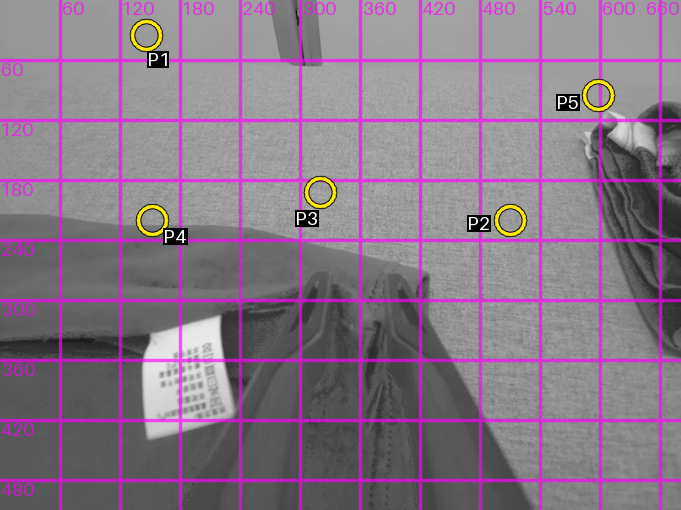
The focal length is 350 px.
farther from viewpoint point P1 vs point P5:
point P1
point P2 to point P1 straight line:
71.0cm
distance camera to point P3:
20.7cm
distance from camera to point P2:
19.1cm
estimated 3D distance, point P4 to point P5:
34.2cm
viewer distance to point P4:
20.0cm
